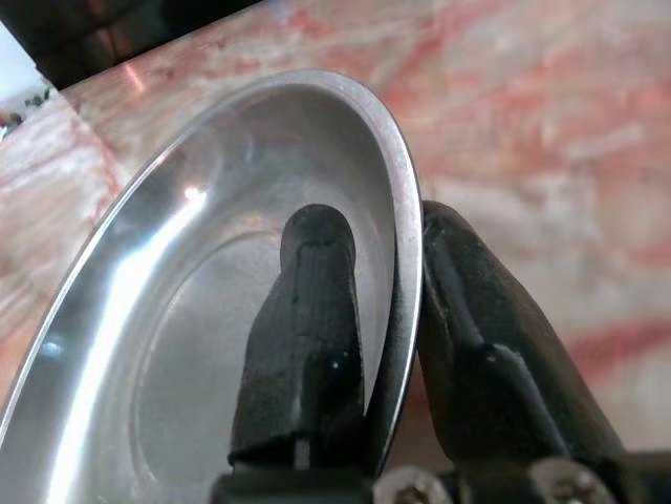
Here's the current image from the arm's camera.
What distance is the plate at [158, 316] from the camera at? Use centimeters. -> About 19.1 cm
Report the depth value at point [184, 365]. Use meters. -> About 0.163 m
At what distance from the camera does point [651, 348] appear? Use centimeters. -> About 12.0 cm
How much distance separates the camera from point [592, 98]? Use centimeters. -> About 21.1 cm
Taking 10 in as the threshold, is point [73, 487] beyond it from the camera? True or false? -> False
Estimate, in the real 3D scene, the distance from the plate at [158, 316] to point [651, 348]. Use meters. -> About 0.185 m
